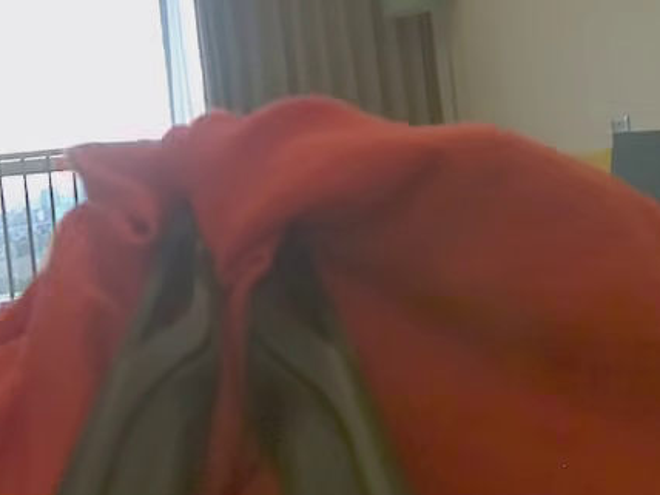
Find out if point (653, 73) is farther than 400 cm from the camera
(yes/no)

no

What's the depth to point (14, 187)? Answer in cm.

~355 cm

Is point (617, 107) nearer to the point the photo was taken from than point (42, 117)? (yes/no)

yes

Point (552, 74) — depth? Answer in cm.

~313 cm

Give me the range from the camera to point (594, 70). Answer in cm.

~288 cm

